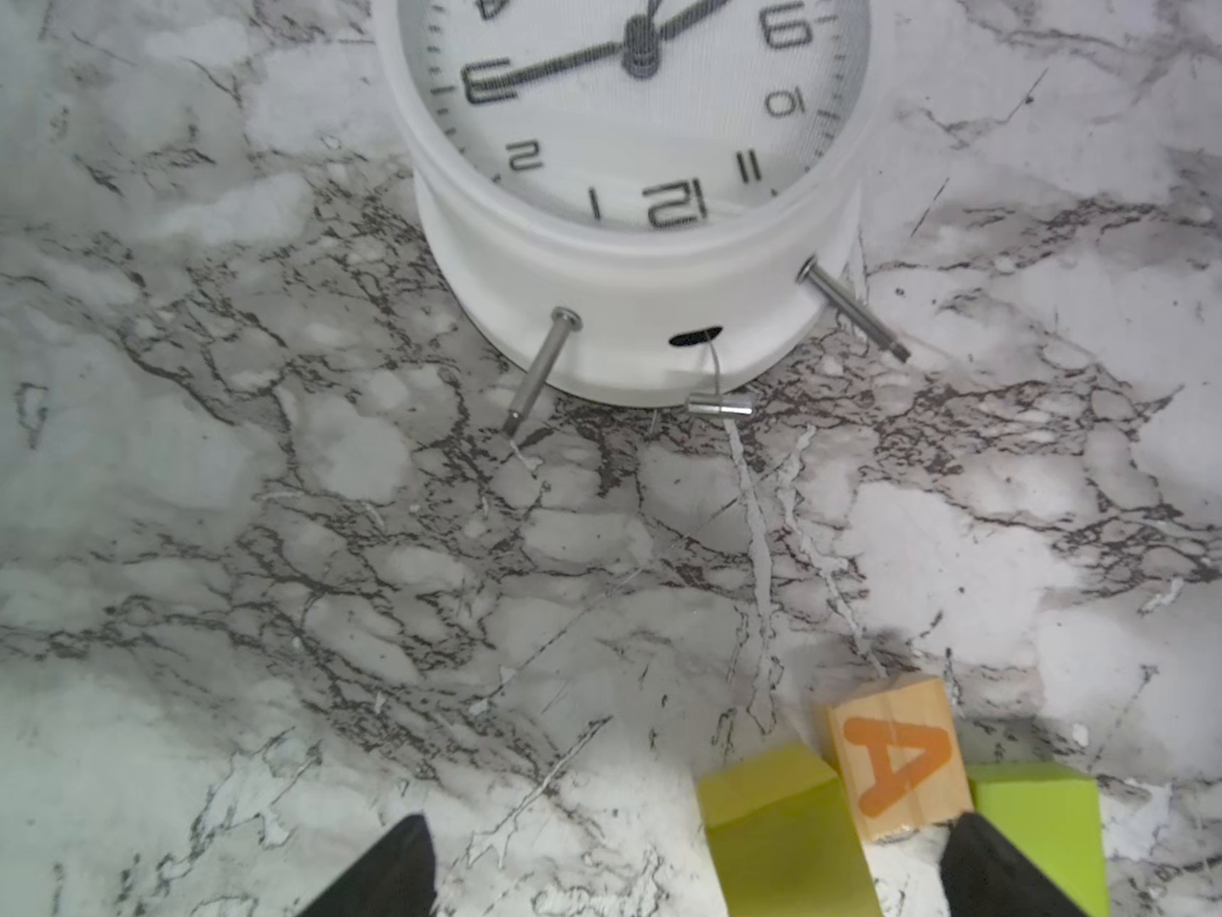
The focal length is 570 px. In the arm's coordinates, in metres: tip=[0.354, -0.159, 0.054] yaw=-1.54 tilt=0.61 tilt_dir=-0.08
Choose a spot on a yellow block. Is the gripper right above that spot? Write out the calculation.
Yellow block: at (790, 874)
Where the gripper would land: (665, 769)
Offset right in the image ≈ 0.024 m
Offset up in the image ≈ -0.012 m
Image right, in the arm's axes = (cos(yaw), sin(yaw)) = (cos(-1.54), sin(-1.54)) = (0.031, -1.000)
Image up, in the arm's axes = (-sin(yaw), cos(yaw)) = (1.000, 0.031)
Move = offset right × image right + offset up × image up = 0.024 × (0.031, -1.000) + (-0.012) × (1.000, 0.031) = (-0.011, -0.024) m
Target = tip + move = (0.354, -0.159) + (-0.011, -0.024) = (0.343, -0.183) m
Length of the move = √((-0.011)² + (-0.024)²) = 0.026 m
Lined up (within 0.02 m)? 0.026 ≥ 0.02, so no
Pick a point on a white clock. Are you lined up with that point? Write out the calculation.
White clock: at (641, 175)
Where the gripper would land: (665, 769)
Offset right in the image ≈ -0.006 m
Offset up in the image ≈ 0.119 m
Image right, in the arm's axes = (cos(yaw), sin(yaw)) = (cos(-1.54), sin(-1.54)) = (0.031, -1.000)
Image up, in the arm's axes = (-sin(yaw), cos(yaw)) = (1.000, 0.031)
Move = offset right × image right + offset up × image up = -0.006 × (0.031, -1.000) + 0.119 × (1.000, 0.031) = (0.119, 0.010) m
Target = tip + move = (0.354, -0.159) + (0.119, 0.010) = (0.473, -0.149) m
Length of the move = √(0.119² + 0.010²) = 0.119 m
Lined up (within 0.02 m)? 0.119 ≥ 0.02, so no
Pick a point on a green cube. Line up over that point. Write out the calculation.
Green cube: at (1056, 832)
Where the gripper would land: (665, 769)
Offset right in the image ≈ 0.091 m
Offset up in the image ≈ -0.011 m
Image right, in the arm's axes = (cos(yaw), sin(yaw)) = (cos(-1.54), sin(-1.54)) = (0.031, -1.000)
Image up, in the arm's axes = (-sin(yaw), cos(yaw)) = (1.000, 0.031)
Move = offset right × image right + offset up × image up = 0.091 × (0.031, -1.000) + (-0.011) × (1.000, 0.031) = (-0.008, -0.091) m
Target = tip + move = (0.354, -0.159) + (-0.008, -0.091) = (0.346, -0.250) m
Length of the move = √((-0.008)² + (-0.091)²) = 0.091 m
Lined up already (within 0.02 m)? 0.091 ≥ 0.02, so no
